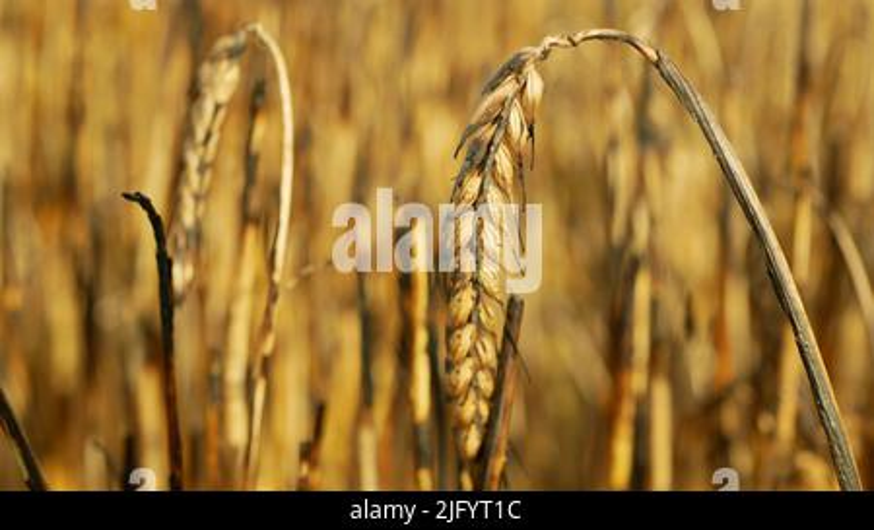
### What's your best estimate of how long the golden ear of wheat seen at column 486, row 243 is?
~0.085 m

